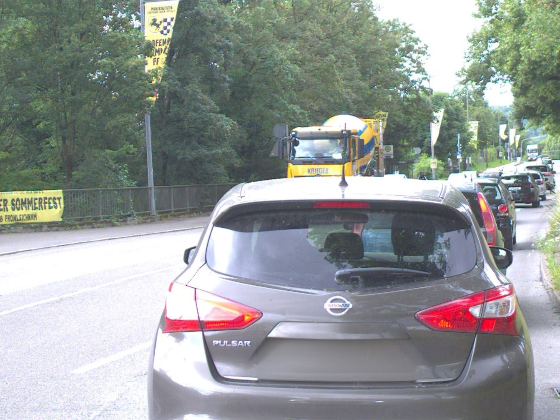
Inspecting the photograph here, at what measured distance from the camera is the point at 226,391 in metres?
6.09

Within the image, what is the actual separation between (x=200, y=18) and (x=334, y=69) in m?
17.7

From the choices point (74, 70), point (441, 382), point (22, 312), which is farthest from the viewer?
point (74, 70)

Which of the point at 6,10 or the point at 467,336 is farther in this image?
the point at 6,10

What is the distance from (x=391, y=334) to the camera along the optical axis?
5.99 metres

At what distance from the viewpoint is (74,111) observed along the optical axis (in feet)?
151

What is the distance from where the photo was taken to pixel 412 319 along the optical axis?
20.0ft

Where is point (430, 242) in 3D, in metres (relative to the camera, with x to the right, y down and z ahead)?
(0.67, 0.14, 6.32)

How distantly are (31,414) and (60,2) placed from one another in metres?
38.1

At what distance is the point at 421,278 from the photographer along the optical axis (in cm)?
629

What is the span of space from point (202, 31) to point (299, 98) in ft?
24.2

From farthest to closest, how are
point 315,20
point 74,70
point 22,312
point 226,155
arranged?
point 315,20, point 226,155, point 74,70, point 22,312

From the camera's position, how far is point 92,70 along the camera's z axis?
4572 cm

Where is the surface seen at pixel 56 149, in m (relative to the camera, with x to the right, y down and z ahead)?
(-8.77, -2.36, 56.08)

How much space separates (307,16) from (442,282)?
214 ft

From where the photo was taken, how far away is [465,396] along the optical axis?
596 cm

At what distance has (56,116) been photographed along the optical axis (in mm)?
53930

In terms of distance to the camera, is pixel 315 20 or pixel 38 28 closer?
pixel 38 28

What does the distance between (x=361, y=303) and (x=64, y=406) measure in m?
4.10

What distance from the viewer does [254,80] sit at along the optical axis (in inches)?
2399

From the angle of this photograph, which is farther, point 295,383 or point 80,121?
point 80,121

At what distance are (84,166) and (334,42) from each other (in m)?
25.3

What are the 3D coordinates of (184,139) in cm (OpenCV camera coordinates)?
(-370, -269, 5510)
